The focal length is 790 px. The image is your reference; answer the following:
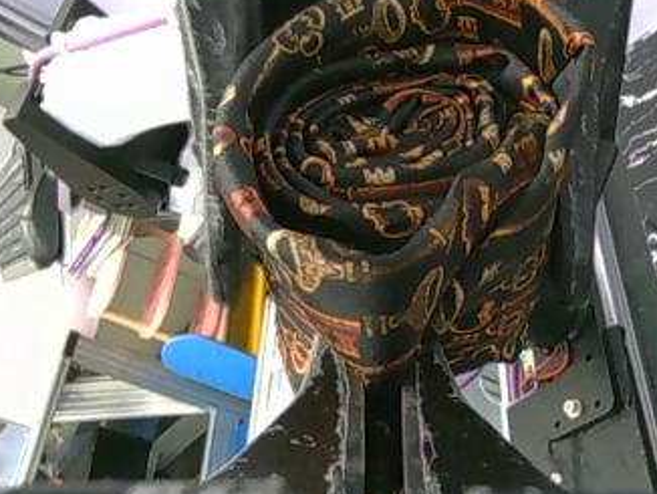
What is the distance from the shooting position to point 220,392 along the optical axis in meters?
2.460

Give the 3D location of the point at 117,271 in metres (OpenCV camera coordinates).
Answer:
(-0.654, 0.075, 2.535)

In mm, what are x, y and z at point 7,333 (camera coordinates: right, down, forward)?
(-927, 251, 2366)

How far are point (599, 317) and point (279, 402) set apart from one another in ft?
1.742

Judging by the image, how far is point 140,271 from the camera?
2603 mm

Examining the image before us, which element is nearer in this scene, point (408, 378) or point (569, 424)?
point (408, 378)

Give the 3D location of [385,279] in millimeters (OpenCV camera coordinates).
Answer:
(8, 4, 102)

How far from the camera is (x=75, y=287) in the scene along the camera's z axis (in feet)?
8.138

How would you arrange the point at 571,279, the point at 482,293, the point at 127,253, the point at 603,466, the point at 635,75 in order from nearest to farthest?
the point at 482,293 < the point at 571,279 < the point at 603,466 < the point at 635,75 < the point at 127,253

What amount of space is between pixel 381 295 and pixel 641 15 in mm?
726

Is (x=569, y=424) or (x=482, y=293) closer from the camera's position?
(x=482, y=293)

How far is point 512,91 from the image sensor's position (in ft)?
0.451

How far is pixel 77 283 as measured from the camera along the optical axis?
248.0cm

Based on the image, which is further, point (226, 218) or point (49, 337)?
point (49, 337)

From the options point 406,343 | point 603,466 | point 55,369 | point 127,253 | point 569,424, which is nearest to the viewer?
point 406,343

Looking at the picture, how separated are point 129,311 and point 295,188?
2.500 m

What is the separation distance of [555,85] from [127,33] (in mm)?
344

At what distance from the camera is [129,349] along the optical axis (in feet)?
8.204

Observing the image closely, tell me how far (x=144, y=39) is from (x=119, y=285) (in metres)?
2.217

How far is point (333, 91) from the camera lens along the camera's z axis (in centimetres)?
15.1

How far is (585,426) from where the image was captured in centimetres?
57.5

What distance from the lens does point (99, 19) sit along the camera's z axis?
461mm
